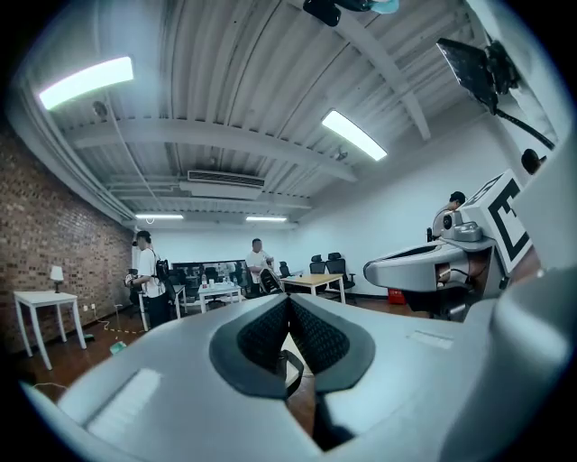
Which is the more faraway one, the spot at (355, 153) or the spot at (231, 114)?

The spot at (355, 153).

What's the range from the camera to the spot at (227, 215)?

About 4.28 m.

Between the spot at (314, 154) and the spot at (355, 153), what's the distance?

About 0.92 m.

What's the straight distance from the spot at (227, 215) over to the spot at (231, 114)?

About 3.36 m.

